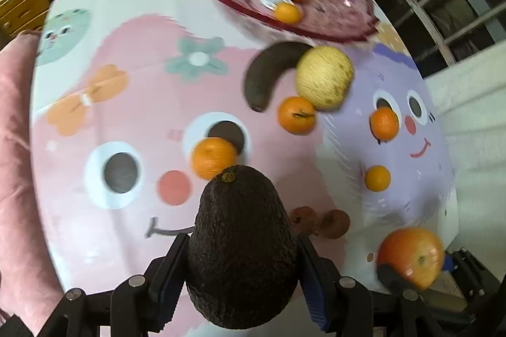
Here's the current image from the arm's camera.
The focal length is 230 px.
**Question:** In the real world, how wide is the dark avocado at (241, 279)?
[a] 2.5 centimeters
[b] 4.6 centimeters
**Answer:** [b]

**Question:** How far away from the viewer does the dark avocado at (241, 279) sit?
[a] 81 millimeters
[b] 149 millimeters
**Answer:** [a]

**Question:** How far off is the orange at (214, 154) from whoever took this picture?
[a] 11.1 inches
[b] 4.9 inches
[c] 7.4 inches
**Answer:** [c]

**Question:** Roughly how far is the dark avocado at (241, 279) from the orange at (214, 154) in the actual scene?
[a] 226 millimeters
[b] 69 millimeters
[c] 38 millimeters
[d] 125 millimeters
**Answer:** [d]

